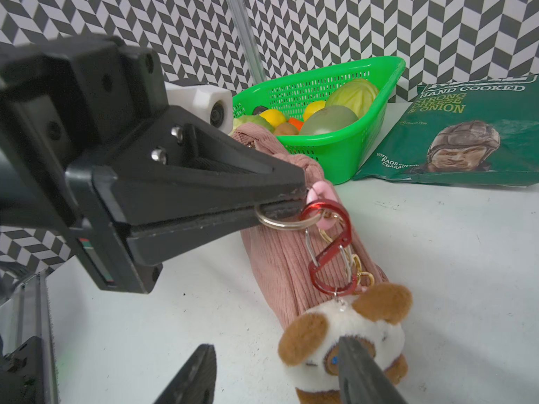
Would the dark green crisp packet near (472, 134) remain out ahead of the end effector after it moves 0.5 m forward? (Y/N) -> N
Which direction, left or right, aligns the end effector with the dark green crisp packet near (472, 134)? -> To line up with the dark green crisp packet near (472, 134), the gripper must shift right.
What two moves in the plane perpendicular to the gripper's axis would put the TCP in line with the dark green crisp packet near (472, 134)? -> The sideways and vertical offset from the gripper's axis to the dark green crisp packet near (472, 134) is 0.253 m right and 0.043 m up.
